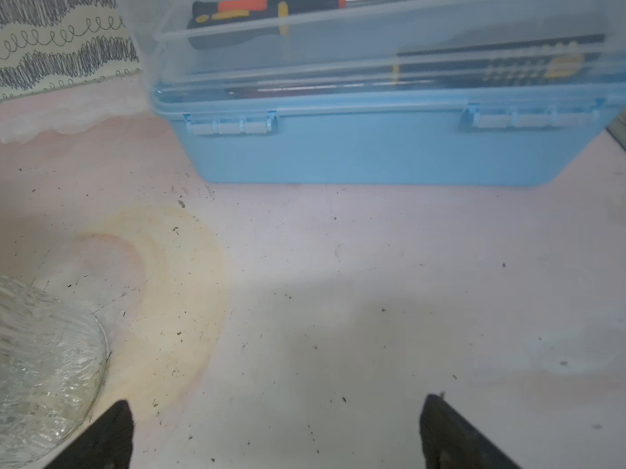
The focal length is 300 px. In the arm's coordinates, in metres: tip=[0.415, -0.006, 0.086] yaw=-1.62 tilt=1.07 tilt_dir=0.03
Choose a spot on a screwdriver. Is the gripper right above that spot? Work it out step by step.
Screwdriver: at (292, 3)
Spot straight below the gripper: (292, 433)
Error right in the picture ~ 0.016 m
Error up in the picture ~ 0.190 m
Picture right, in the arm's axes = (cos(yaw), sin(yaw)) = (cos(-1.62), sin(-1.62)) = (-0.049, -0.999)
Picture up, in the arm's axes = (-sin(yaw), cos(yaw)) = (0.999, -0.049)
Move = error right * picture right + error up * picture up = 0.016 * (-0.049, -0.999) + 0.190 * (0.999, -0.049) = (0.189, -0.025) m
Goal = tip + move = (0.415, -0.006) + (0.189, -0.025) = (0.604, -0.031) m
Distance to move = sqrt(0.189**2 + (-0.025)**2) = 0.191 m
Lined up (within 0.02 m)? 0.191 >= 0.02, so no
